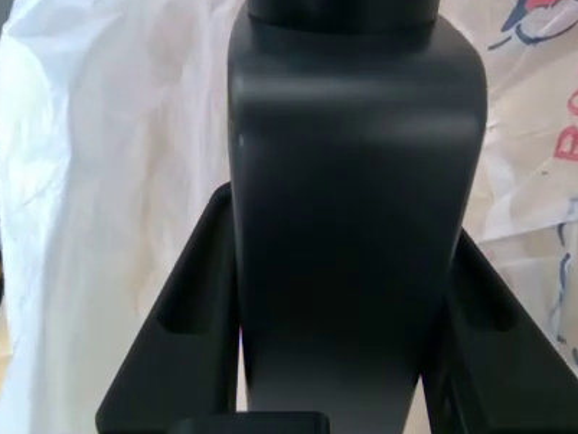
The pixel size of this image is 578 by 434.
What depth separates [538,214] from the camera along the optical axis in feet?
0.56

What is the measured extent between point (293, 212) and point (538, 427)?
4.5cm

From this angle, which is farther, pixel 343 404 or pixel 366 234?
pixel 343 404

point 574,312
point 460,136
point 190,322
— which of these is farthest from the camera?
point 574,312

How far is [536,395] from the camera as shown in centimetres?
7.0

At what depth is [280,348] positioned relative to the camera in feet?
0.28

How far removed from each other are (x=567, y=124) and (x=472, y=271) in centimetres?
11.3

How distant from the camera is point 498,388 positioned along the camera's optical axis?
0.07 m

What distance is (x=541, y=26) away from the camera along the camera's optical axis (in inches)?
7.64

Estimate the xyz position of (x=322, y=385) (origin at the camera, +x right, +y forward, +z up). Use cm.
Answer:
(0.7, 9.5, -3.3)

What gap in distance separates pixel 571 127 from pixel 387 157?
5.67 inches

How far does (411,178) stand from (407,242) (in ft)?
0.04

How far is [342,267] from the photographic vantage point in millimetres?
75

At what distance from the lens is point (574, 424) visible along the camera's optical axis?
6.6 centimetres

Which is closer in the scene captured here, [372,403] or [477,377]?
[477,377]

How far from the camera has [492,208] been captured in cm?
18.7

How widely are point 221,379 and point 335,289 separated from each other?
23mm

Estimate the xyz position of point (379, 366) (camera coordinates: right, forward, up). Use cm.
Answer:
(1.7, 9.1, -2.9)

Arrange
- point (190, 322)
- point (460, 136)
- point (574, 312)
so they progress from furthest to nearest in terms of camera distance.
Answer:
point (574, 312) > point (190, 322) > point (460, 136)

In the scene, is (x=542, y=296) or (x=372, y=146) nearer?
(x=372, y=146)

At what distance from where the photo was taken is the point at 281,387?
0.10 meters

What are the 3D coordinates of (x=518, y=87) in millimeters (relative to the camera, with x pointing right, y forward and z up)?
(95, 196, 54)

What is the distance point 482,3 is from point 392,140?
0.629 feet
